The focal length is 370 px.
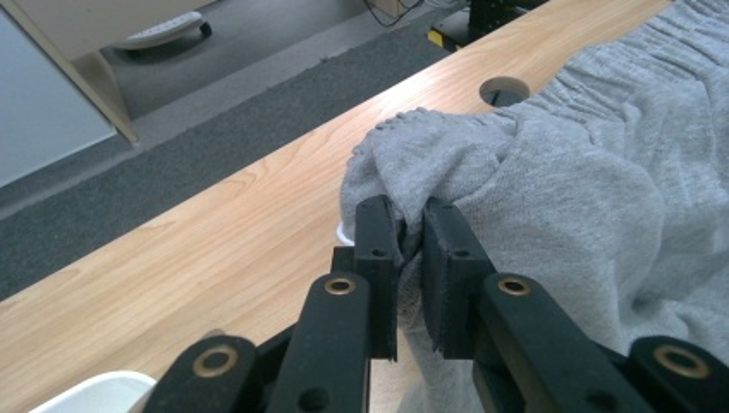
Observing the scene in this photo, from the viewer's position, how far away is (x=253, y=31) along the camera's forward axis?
165.6cm

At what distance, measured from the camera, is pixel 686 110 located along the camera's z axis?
0.530 feet

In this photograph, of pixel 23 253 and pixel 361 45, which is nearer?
pixel 23 253

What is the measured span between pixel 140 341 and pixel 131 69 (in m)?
1.728

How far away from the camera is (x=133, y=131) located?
133.3 cm

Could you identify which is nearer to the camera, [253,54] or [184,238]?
[184,238]

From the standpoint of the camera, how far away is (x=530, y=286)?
2.74 inches

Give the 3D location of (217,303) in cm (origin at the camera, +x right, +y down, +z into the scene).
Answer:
(-11.3, 7.4, 28.3)

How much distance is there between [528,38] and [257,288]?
391 mm

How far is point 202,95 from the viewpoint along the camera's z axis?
1.439 meters

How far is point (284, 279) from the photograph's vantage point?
28.7 centimetres

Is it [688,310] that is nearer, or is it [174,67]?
[688,310]

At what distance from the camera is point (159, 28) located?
61.55 inches

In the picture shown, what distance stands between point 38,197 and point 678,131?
163.4 cm

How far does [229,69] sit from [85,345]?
1.439 meters

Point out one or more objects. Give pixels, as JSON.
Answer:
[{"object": "grey shorts", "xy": [552, 181]}]

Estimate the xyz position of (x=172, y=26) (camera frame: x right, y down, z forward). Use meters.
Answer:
(-0.819, -0.763, 1.573)

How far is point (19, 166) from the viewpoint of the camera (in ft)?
3.877
